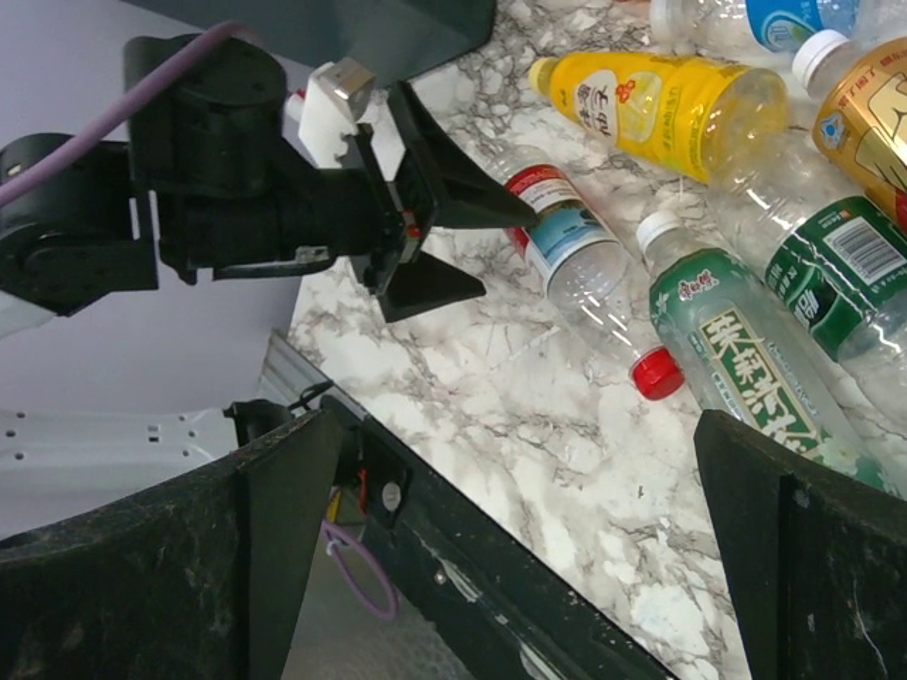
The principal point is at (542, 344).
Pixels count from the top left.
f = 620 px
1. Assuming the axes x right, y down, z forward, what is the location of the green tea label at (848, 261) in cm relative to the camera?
14.1, -3.8, 28.2
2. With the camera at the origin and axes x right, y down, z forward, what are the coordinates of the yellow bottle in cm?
7.8, -13.2, 34.4
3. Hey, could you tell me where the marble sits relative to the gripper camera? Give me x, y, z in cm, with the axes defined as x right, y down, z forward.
-1.2, 6.1, 50.3
